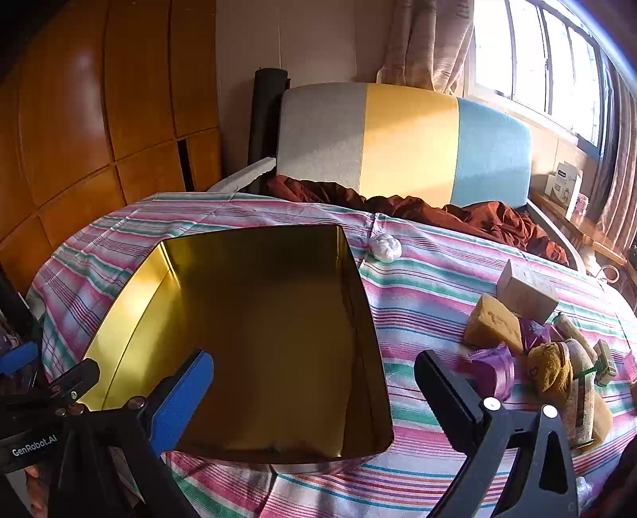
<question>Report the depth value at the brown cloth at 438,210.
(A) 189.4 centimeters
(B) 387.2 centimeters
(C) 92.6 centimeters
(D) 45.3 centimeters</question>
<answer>D</answer>
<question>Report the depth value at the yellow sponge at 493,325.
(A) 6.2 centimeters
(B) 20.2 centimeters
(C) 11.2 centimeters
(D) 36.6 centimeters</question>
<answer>B</answer>
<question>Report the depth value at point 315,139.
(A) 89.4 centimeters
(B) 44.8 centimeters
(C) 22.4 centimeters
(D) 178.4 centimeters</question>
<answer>A</answer>
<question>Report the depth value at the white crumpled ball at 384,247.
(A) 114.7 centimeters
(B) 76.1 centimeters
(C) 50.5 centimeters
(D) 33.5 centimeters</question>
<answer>D</answer>
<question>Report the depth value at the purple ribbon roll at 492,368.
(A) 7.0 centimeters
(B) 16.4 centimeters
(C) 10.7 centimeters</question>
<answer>B</answer>
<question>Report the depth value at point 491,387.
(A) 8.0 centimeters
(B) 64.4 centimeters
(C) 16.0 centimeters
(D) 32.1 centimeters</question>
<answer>C</answer>
